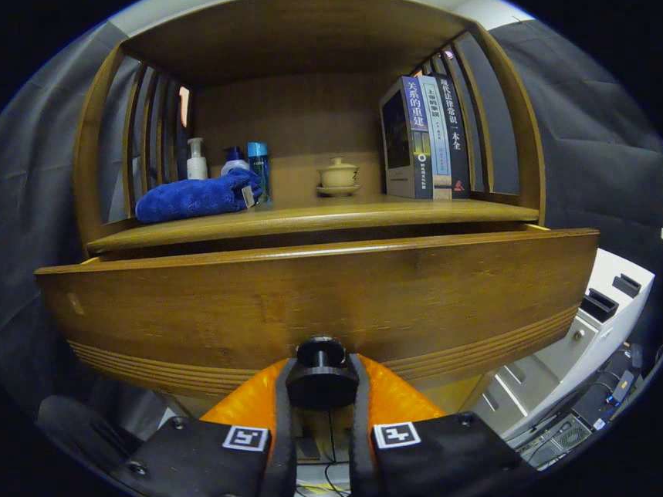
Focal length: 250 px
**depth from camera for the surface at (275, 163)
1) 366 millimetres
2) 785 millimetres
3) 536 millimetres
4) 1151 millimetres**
3) 536 millimetres

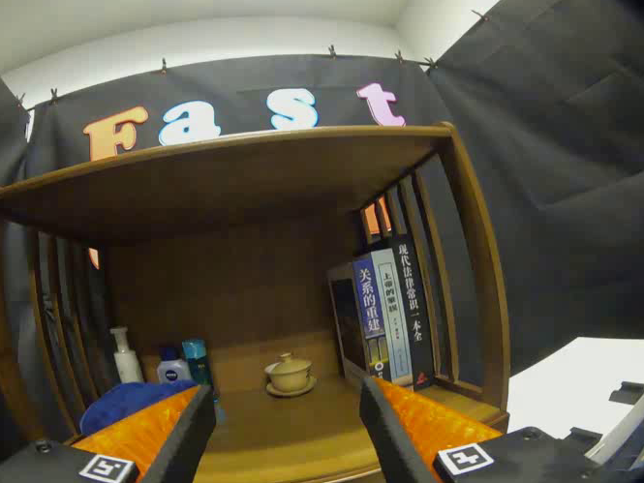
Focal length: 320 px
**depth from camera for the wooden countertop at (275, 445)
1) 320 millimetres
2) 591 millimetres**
1) 320 millimetres

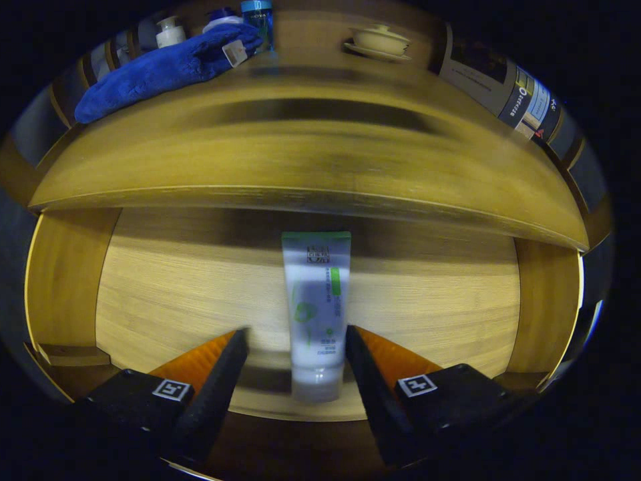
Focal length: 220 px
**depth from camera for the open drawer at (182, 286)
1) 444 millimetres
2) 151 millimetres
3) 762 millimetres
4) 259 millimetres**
2) 151 millimetres

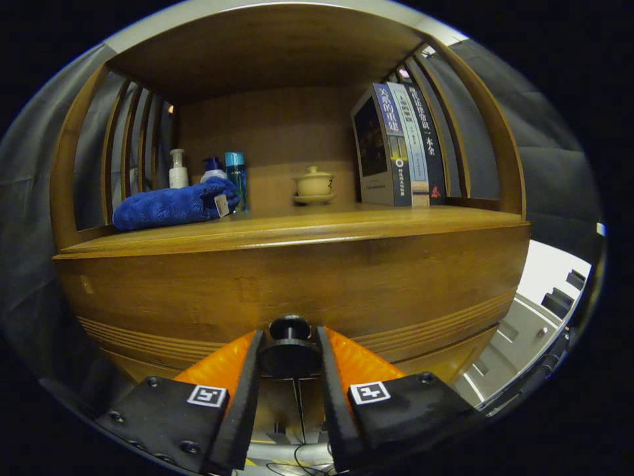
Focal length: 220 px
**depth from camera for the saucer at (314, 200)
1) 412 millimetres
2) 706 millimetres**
1) 412 millimetres

